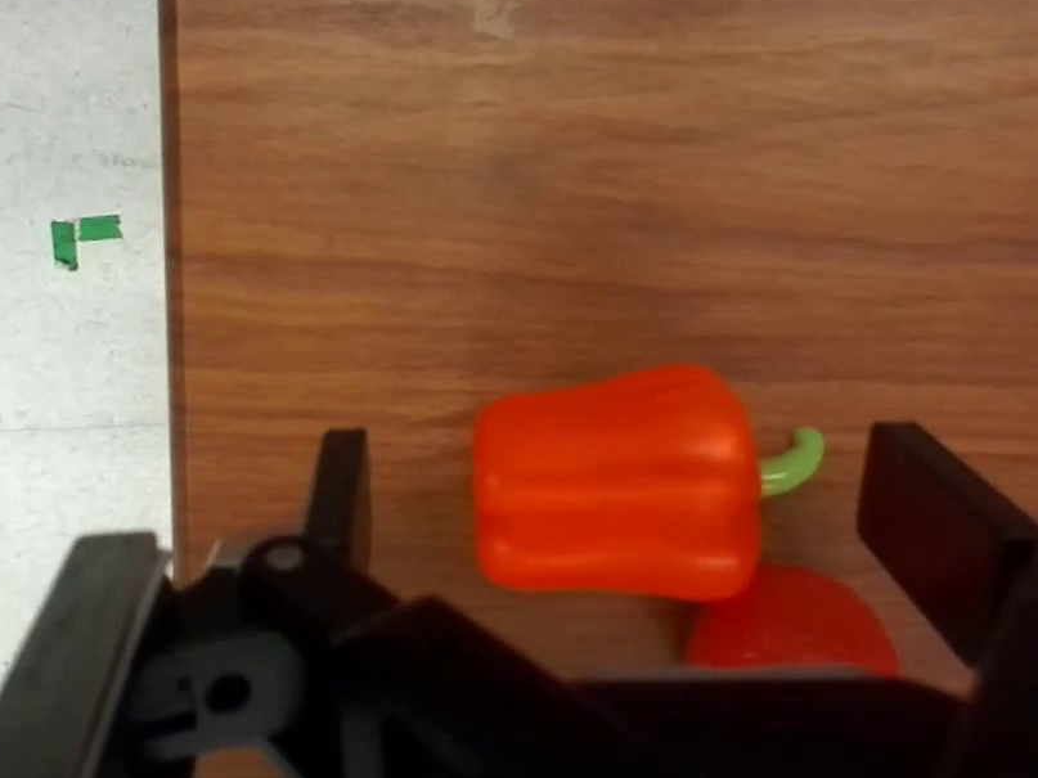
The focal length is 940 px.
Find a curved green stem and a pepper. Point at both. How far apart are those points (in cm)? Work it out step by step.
Curved green stem: pixel (787, 468), depth ≈ 19.5 cm
Pepper: pixel (621, 485), depth ≈ 18.2 cm
Gap across the image ≈ 3.7 cm
Depth gap = 19.5 - 18.2 = 1.3 cm
Distance = √(gap across the image² + depth gap²) = √(3.7² + 1.3²) = 3.9 cm
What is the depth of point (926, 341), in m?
0.217
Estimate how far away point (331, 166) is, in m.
0.213
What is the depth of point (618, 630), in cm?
22.6
